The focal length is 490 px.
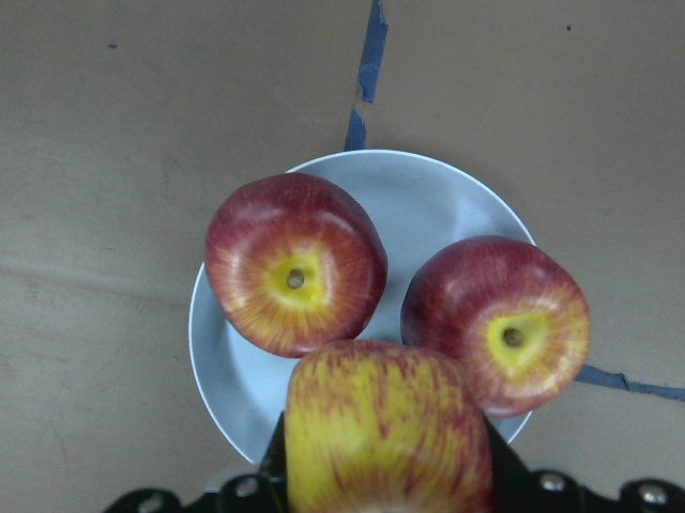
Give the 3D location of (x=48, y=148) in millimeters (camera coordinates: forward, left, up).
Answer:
(249, 152, 53)

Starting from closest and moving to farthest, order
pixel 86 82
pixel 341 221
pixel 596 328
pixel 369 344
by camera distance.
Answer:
1. pixel 369 344
2. pixel 341 221
3. pixel 86 82
4. pixel 596 328

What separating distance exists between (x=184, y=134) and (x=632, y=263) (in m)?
0.24

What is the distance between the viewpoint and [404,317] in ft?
0.72

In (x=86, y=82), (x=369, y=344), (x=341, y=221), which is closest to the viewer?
(x=369, y=344)

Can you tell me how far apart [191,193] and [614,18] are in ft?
0.75

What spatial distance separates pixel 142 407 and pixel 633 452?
27.4 centimetres

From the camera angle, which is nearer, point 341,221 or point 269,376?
point 341,221

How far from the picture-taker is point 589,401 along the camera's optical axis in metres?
0.27

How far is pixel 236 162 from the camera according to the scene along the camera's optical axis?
0.825 feet

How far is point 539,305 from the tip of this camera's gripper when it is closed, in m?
0.08

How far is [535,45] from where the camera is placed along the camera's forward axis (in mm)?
245

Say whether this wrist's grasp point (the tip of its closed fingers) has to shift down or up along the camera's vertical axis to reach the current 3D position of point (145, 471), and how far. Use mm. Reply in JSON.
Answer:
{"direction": "down", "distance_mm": 62}

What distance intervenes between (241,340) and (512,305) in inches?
5.48

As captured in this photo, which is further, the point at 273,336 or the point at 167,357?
the point at 167,357

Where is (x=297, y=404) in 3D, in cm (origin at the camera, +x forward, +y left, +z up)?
(13.2, 1.4, -4.0)

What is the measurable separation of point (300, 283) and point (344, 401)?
7.2 cm

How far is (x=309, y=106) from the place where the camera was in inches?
9.76

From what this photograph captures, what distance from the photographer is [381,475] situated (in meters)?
0.11

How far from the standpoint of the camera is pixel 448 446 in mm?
115

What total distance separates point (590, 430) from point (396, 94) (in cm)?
21.2

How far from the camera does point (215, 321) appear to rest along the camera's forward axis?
0.25 metres

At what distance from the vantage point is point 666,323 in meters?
0.27

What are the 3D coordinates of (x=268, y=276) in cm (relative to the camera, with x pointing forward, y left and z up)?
(18.6, 3.0, -0.9)

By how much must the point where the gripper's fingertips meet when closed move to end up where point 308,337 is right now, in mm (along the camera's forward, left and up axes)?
(31, 26, 28)

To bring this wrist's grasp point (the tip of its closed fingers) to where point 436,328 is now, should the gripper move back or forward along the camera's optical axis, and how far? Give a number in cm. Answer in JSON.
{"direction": "forward", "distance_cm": 3.7}

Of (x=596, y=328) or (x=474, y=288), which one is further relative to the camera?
(x=596, y=328)
